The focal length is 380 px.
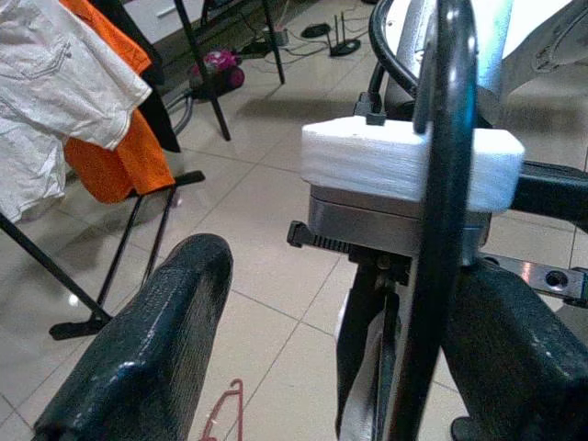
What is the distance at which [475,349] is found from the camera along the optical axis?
0.08 meters

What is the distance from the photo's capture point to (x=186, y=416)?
2.84 inches

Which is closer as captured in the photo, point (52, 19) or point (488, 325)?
point (488, 325)

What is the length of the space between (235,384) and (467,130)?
0.96 meters

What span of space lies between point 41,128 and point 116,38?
313 millimetres

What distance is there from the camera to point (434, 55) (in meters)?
0.06

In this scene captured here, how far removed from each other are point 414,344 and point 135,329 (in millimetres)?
48

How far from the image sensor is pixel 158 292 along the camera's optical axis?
70 mm

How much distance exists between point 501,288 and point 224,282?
65 millimetres

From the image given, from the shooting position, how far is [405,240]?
3.13 inches

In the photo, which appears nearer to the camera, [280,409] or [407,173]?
[407,173]

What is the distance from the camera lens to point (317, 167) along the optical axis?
84 mm

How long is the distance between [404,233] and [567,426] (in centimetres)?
4.1

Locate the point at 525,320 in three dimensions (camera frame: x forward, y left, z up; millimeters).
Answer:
(65, -40, -17)

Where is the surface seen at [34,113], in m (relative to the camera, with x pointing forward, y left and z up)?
(0.925, 0.644, 0.267)

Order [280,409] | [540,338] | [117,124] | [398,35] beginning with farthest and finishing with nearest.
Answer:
[117,124]
[280,409]
[398,35]
[540,338]

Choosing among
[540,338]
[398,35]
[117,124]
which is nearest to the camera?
[540,338]

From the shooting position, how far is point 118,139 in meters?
1.04

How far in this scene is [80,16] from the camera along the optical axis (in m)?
0.95

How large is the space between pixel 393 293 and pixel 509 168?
97 millimetres

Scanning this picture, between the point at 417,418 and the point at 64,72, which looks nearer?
the point at 417,418

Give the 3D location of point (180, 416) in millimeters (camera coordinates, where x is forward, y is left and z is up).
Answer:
(69, 21, -36)

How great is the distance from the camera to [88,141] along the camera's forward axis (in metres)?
1.01
